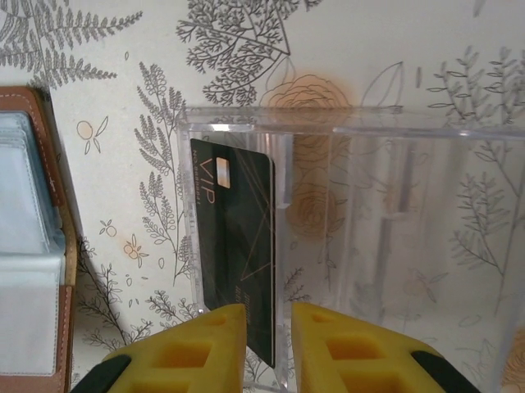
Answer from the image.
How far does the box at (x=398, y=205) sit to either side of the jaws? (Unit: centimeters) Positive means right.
6.1
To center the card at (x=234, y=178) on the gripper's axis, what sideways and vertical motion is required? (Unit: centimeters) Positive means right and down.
(-1.2, -2.8)
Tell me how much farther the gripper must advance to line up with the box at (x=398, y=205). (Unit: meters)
0.062
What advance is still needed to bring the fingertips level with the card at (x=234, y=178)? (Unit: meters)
0.039
